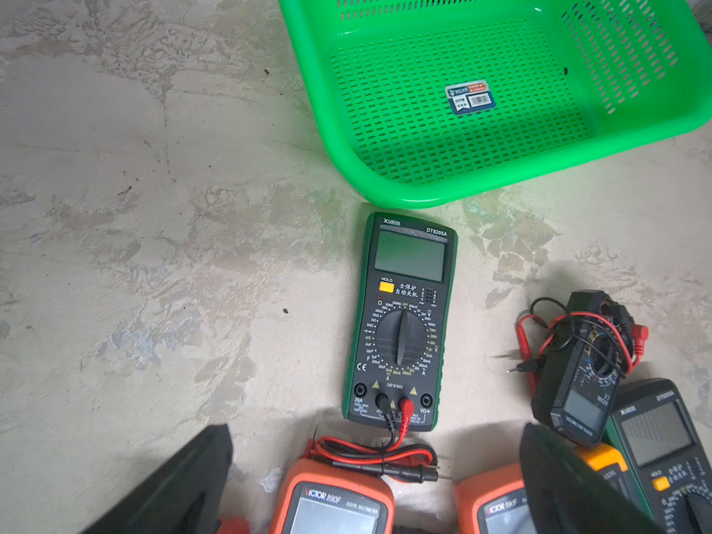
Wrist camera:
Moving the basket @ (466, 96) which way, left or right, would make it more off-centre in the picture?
Right
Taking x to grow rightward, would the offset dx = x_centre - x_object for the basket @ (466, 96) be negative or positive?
Negative
